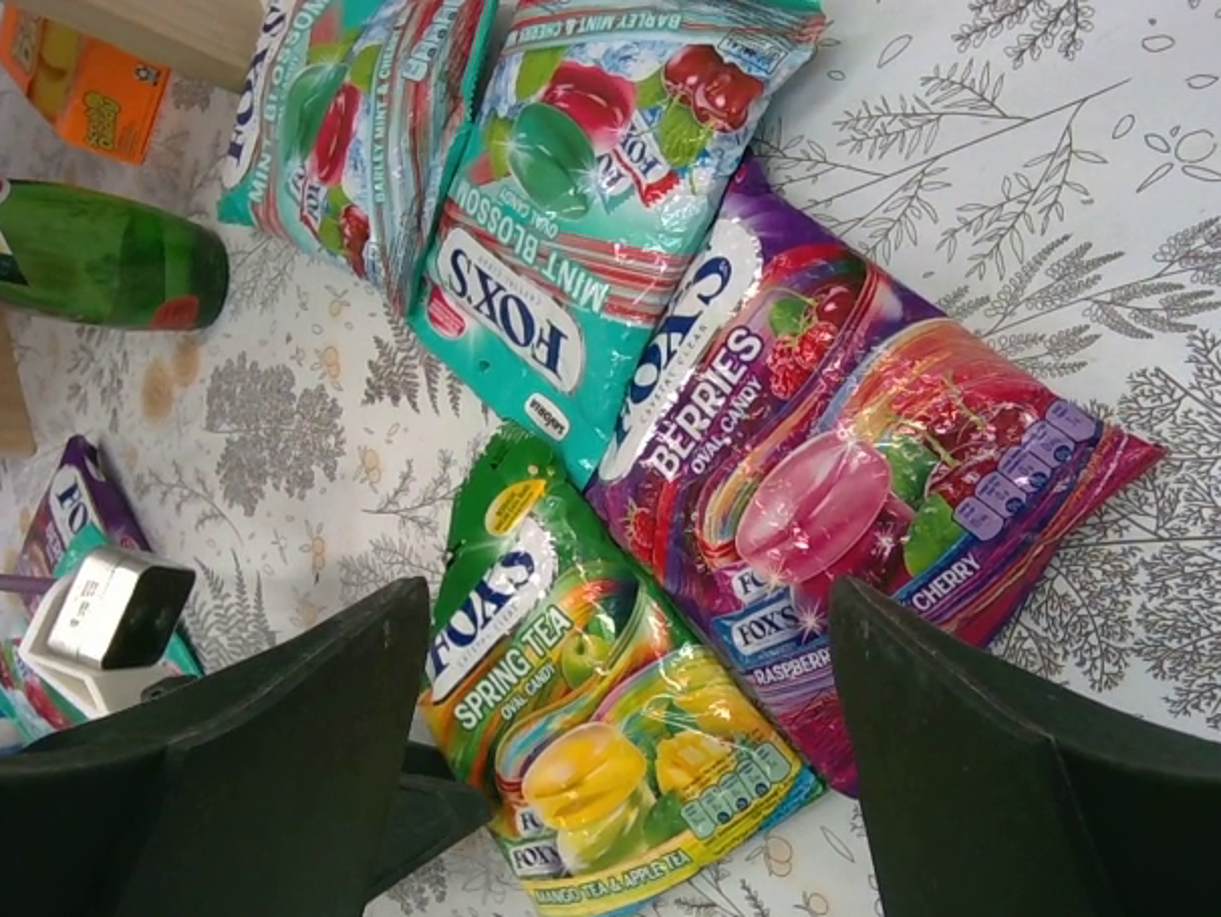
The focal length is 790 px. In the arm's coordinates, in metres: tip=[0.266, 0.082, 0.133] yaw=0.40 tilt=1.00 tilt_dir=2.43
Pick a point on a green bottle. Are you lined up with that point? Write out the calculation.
Green bottle: pixel (89, 256)
Going straight down, the gripper lands at: (813, 555)
Offset right in the picture ≈ -0.353 m
Offset up in the picture ≈ 0.129 m
Picture right, in the arm's axes = (cos(yaw), sin(yaw)) = (cos(0.40), sin(0.40)) = (0.921, 0.389)
Picture up, in the arm's axes = (-sin(yaw), cos(yaw)) = (-0.389, 0.921)
Move = offset right × picture right + offset up × picture up = -0.353 × (0.921, 0.389) + 0.129 × (-0.389, 0.921) = (-0.375, -0.019) m
Target = tip + move = (0.266, 0.082) + (-0.375, -0.019) = (-0.109, 0.063) m
Distance to move = √((-0.375)² + (-0.019)²) = 0.375 m
Lined up (within 0.02 m)? 0.375 ≥ 0.02, so no
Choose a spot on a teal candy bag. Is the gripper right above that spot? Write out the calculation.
Teal candy bag: pixel (621, 109)
Going straight down, the gripper lands at: (813, 555)
Offset right in the picture ≈ -0.063 m
Offset up in the picture ≈ 0.139 m
Picture right, in the arm's axes = (cos(yaw), sin(yaw)) = (cos(0.40), sin(0.40)) = (0.921, 0.389)
Picture up, in the arm's axes = (-sin(yaw), cos(yaw)) = (-0.389, 0.921)
Move = offset right × picture right + offset up × picture up = -0.063 × (0.921, 0.389) + 0.139 × (-0.389, 0.921) = (-0.112, 0.104) m
Target = tip + move = (0.266, 0.082) + (-0.112, 0.104) = (0.154, 0.186) m
Distance to move = √((-0.112)² + 0.104²) = 0.153 m
Lined up (within 0.02 m)? 0.153 ≥ 0.02, so no
